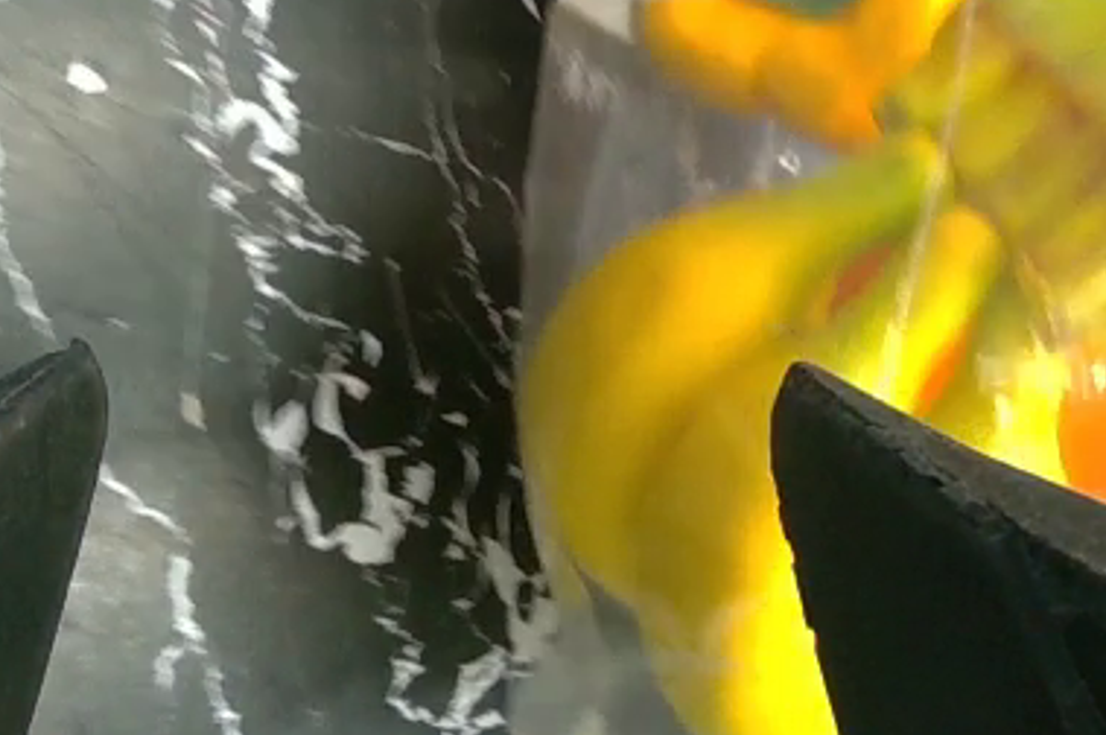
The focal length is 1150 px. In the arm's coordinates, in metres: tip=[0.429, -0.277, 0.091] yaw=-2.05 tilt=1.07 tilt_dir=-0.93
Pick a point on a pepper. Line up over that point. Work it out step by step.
Pepper: pixel (798, 59)
Spot straight below the gripper: (188, 360)
Offset right in the image ~ 0.066 m
Offset up in the image ~ 0.050 m
Image right, in the arm's axes = (cos(yaw), sin(yaw)) = (cos(-2.05), sin(-2.05)) = (-0.461, -0.887)
Image up, in the arm's axes = (-sin(yaw), cos(yaw)) = (0.887, -0.461)
Move = offset right * image right + offset up * image up = 0.066 * (-0.461, -0.887) + 0.050 * (0.887, -0.461) = (0.014, -0.082) m
New position = tip + move = (0.429, -0.277) + (0.014, -0.082) = (0.443, -0.359) m
Distance to move = sqrt(0.014**2 + (-0.082)**2) = 0.083 m
Lined up already (within 0.02 m)? 0.083 >= 0.02, so no
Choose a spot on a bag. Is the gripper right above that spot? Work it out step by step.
Bag: pixel (914, 103)
Spot straight below the gripper: (188, 360)
Offset right in the image ~ 0.073 m
Offset up in the image ~ 0.041 m
Image right, in the arm's axes = (cos(yaw), sin(yaw)) = (cos(-2.05), sin(-2.05)) = (-0.461, -0.887)
Image up, in the arm's axes = (-sin(yaw), cos(yaw)) = (0.887, -0.461)
Move = offset right * image right + offset up * image up = 0.073 * (-0.461, -0.887) + 0.041 * (0.887, -0.461) = (0.003, -0.084) m
New position = tip + move = (0.429, -0.277) + (0.003, -0.084) = (0.432, -0.361) m
Distance to move = sqrt(0.003**2 + (-0.084)**2) = 0.084 m
Lined up (within 0.02 m)? 0.084 >= 0.02, so no
